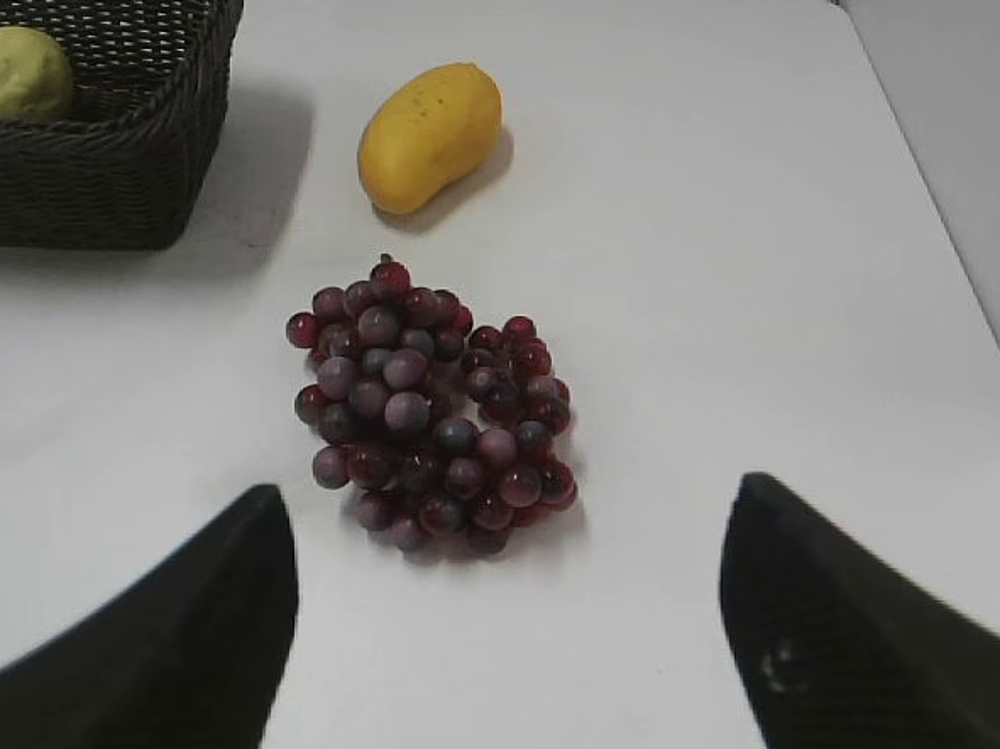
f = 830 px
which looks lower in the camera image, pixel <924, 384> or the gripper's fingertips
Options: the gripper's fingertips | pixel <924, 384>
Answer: the gripper's fingertips
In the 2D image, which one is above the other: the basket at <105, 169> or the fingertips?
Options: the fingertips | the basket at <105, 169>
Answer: the basket at <105, 169>
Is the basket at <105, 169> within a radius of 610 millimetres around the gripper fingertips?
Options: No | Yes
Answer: Yes
